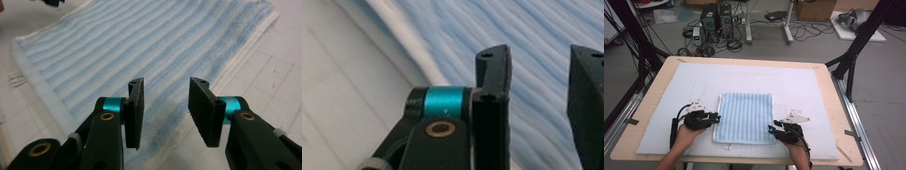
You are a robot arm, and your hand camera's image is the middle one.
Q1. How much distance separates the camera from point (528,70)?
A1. about 15.6 cm

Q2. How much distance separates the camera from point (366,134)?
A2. about 13.8 cm

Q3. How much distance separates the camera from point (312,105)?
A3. about 14.3 cm

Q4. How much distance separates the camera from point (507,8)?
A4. about 17.5 cm

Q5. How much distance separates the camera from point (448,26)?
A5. about 16.7 cm

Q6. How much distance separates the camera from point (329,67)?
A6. about 15.2 cm

